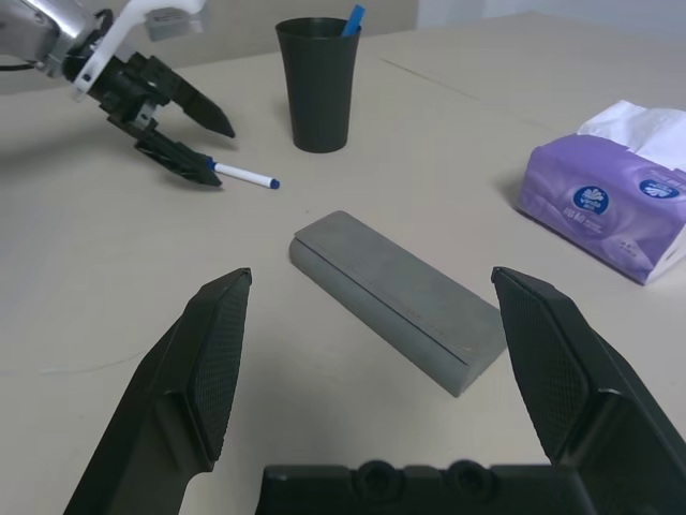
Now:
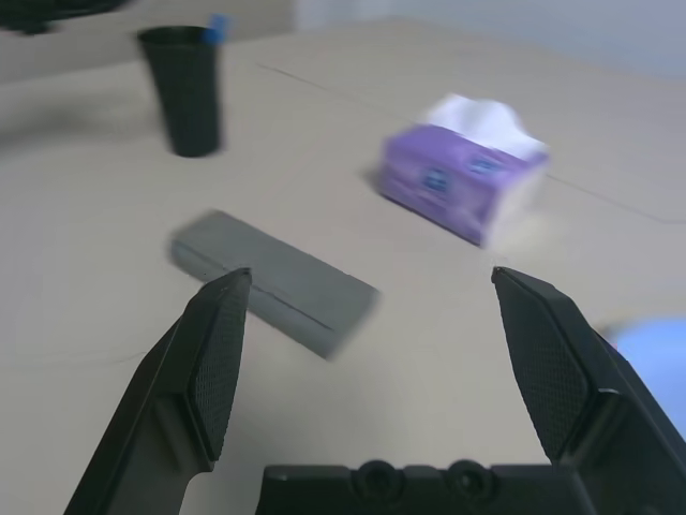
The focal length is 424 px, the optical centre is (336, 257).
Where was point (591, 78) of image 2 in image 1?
out of view
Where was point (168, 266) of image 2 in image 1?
[290, 266]
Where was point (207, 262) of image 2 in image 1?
[328, 265]
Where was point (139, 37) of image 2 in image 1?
[277, 27]
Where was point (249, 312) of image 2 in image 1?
[368, 326]
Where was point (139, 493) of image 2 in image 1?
on the gripper
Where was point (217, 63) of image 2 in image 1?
[353, 58]
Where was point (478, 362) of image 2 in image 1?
hidden
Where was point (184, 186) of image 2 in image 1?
[307, 182]
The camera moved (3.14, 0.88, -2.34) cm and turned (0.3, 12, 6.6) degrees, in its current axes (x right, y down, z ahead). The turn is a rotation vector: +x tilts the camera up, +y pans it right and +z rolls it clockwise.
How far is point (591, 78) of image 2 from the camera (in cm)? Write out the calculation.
In image 1: out of view, so can't triangulate
Depth ≈ 79.8 cm
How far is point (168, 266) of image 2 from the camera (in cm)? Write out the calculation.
In image 1: (290, 266)
Lens distortion: small
Without the rotation = (290, 266) rotated by (-0.3, -12, -6.6) degrees = (198, 279)
Parallax in x = 198 - 168 = 30 px
Pixels from centre = 198 - 336 = -138 px
Depth = (focal length * move right - pixels from centre * move ahead) / parallax = (424 * 3.14 - (-138) * (-2.34)) / 30 = (1331.36 - 322.92) / 30 = 1008.44 / 30 = 33.6 cm
